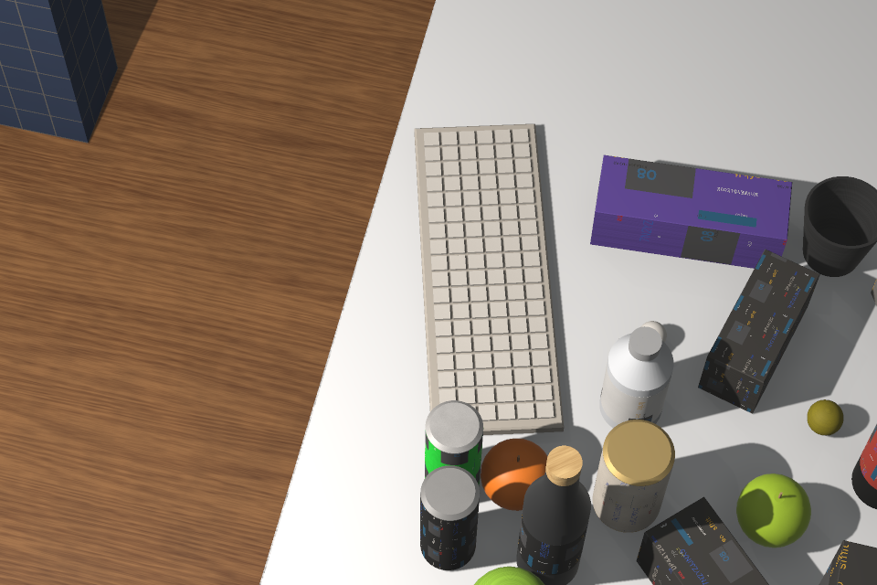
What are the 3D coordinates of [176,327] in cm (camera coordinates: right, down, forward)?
(-37.0, 5.0, 263.2)

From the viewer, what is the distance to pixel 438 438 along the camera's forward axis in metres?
1.685

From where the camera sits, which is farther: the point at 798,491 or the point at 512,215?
the point at 512,215

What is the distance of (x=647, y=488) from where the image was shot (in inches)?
66.49

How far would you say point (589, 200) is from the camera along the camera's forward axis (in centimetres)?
196.6

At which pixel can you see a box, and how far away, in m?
[758,331], 1.813 m

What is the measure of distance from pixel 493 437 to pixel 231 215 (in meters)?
0.992

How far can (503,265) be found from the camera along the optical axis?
6.270 feet

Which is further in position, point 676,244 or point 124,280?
point 124,280

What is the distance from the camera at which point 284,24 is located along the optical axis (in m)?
2.890

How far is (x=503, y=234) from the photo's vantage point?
1.925 meters

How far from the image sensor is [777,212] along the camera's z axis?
188.3cm

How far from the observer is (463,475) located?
166.8 cm

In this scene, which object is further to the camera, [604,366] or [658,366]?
[604,366]

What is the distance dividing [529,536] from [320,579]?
0.724ft

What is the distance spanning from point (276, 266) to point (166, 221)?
17.9cm

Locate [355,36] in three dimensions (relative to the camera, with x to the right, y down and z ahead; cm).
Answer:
(-12.8, -39.6, 288.1)

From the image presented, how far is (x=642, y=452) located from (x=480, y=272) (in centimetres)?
30.3
